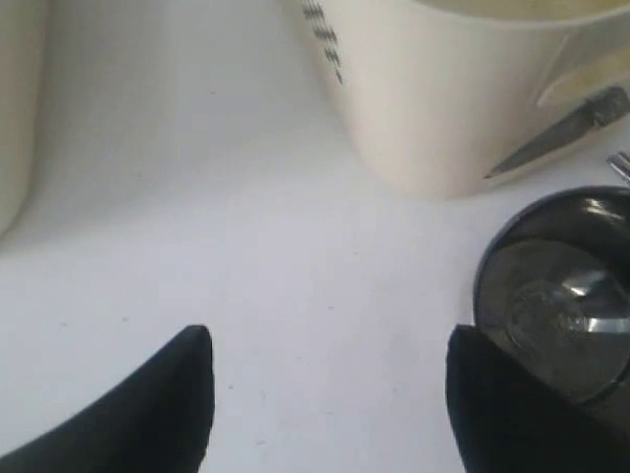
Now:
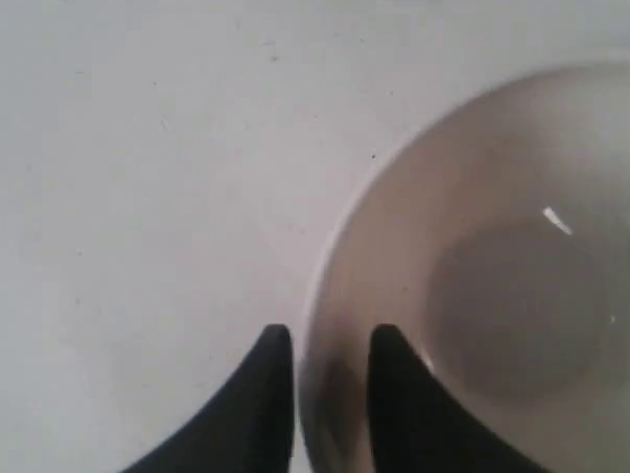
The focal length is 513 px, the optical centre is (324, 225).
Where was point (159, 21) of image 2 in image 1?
[390, 442]
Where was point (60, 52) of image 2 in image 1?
[327, 456]
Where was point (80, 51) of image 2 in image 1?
[339, 457]
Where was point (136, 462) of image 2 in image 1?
on the gripper
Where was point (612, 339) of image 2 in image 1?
out of view
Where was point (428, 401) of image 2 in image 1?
on the gripper
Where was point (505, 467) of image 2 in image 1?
on the gripper
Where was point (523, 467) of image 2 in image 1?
on the gripper
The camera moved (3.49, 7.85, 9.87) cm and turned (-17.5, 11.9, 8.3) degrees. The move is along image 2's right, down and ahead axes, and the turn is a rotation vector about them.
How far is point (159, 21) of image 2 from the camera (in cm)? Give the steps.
Same point in image 1: (390, 442)
Lens distortion: small
Without the rotation = (390, 442) rotated by (17.5, -11.9, -8.3) degrees = (299, 269)
Shift in y = 269 - 21 = 248 px
Pixels from centre = 269 - 225 = 44 px
Depth = (focal length × move down - pixels from centre × move ahead) / shift = (513 × 7.85 - 44 × 9.87) / 248 = (4027.05 - 434.28) / 248 = 3592.77 / 248 = 14.5 cm
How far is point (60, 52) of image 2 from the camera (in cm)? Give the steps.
Same point in image 1: (327, 456)
Lens distortion: small
Without the rotation = (327, 456) rotated by (17.5, -11.9, -8.3) degrees = (243, 292)
Shift in y = 292 - 52 = 240 px
Pixels from centre = 292 - 225 = 67 px
Depth = (focal length × move down - pixels from centre × move ahead) / shift = (513 × 7.85 - 67 × 9.87) / 240 = (4027.05 - 661.29) / 240 = 3365.76 / 240 = 14.0 cm
